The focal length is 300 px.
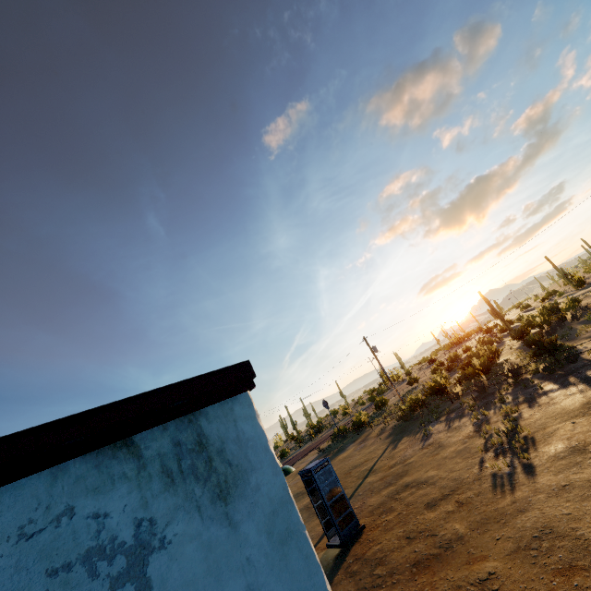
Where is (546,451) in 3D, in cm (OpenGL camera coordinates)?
(819, -508, -965)

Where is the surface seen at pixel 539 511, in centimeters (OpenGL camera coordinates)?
(594, -524, -719)

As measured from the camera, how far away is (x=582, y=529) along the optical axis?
237 inches

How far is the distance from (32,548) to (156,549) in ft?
2.16

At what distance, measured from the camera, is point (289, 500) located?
2410 mm

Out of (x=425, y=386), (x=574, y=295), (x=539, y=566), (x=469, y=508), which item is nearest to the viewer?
(x=539, y=566)

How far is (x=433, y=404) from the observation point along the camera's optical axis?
80.4 ft

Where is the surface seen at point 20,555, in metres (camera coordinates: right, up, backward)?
(-1.50, -1.42, -1.61)

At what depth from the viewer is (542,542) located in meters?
6.25

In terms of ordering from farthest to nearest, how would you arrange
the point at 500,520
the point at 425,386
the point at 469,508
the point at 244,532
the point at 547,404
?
the point at 425,386
the point at 547,404
the point at 469,508
the point at 500,520
the point at 244,532

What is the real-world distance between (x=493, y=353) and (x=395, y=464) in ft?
69.2

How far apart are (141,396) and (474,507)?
10807 mm

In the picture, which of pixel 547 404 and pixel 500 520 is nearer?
pixel 500 520

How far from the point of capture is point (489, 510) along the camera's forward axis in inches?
327

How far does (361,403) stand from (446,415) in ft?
139

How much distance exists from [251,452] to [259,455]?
0.08 metres

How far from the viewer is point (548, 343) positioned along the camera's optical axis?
21.3 metres

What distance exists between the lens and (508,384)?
19.3 m

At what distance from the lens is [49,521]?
5.68 ft

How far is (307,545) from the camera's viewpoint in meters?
2.29

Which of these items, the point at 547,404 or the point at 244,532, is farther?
the point at 547,404

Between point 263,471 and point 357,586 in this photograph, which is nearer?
point 263,471

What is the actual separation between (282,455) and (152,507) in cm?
5194
